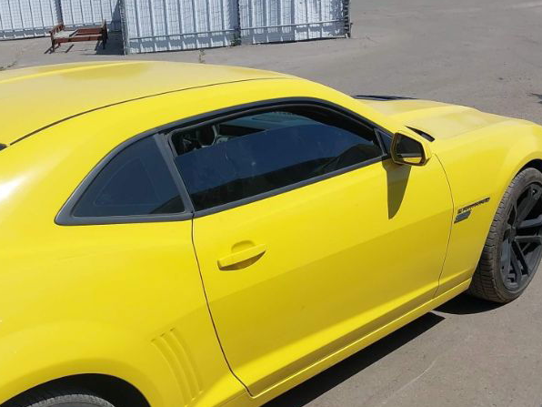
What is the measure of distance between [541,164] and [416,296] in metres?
1.42

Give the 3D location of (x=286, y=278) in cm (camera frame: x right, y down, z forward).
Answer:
(6, 29, 291)

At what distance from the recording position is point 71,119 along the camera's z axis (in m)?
2.56

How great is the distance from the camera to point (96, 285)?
2288 mm

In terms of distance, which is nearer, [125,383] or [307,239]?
[125,383]

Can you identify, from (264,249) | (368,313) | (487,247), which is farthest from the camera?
(487,247)

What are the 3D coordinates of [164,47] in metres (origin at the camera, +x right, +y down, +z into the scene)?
(-2.69, -3.89, 18.81)

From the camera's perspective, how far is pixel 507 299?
4.46 meters

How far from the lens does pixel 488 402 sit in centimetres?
355

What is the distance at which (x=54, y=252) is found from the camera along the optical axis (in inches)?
88.5

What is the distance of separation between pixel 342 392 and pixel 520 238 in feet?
5.08

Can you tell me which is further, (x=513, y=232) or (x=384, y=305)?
(x=513, y=232)

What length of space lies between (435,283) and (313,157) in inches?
40.6

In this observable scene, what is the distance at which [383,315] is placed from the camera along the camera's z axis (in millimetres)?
3491

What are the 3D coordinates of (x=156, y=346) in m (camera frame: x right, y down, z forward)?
(-0.38, 0.48, 2.45)

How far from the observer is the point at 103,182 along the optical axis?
250 cm

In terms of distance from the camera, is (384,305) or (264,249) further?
(384,305)

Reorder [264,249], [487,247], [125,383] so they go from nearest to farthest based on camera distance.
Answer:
[125,383], [264,249], [487,247]

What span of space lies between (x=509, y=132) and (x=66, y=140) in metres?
2.72

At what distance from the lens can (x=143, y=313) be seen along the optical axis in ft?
7.88

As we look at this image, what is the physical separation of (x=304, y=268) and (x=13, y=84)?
1435 millimetres

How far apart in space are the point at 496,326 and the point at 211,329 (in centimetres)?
222

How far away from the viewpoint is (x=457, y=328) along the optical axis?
427cm
